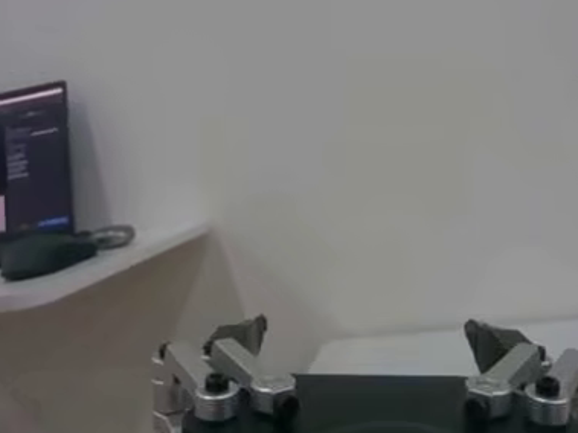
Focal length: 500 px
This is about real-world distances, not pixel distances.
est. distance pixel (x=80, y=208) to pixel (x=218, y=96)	32.6 cm
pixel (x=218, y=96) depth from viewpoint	79.2 cm
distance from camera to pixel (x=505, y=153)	66.0 cm
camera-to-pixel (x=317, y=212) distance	76.6 cm
